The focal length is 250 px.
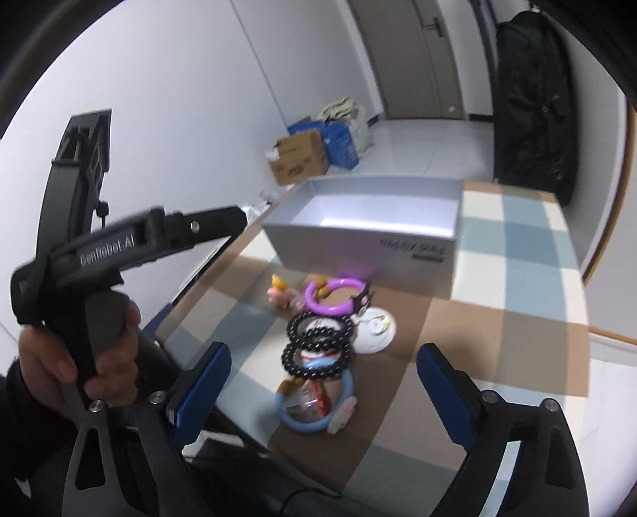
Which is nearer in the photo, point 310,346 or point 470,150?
point 310,346

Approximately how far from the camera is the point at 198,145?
0.887m

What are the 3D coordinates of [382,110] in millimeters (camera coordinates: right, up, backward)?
(611, 1764, -2133)

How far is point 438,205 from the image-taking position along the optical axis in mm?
227

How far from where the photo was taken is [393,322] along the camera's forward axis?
18.6 cm

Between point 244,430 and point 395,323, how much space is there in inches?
5.77

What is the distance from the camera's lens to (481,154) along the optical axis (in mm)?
1196

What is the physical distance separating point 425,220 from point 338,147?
48.73 inches

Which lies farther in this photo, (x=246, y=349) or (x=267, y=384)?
(x=246, y=349)

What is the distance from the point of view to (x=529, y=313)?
0.145m

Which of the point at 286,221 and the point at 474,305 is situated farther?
the point at 286,221

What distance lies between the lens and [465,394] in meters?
0.068

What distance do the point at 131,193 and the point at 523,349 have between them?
114.2 centimetres

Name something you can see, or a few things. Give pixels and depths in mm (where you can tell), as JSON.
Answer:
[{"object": "white round disc", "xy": [376, 328], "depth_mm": 187}, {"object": "light blue plastic ring bracelet", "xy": [315, 402]}]

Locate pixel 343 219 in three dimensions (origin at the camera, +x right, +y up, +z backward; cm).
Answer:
(2.3, 7.3, -30.9)

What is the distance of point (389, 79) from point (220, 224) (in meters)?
2.672

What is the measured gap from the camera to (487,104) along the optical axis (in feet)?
4.852

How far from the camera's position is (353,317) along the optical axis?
199 millimetres
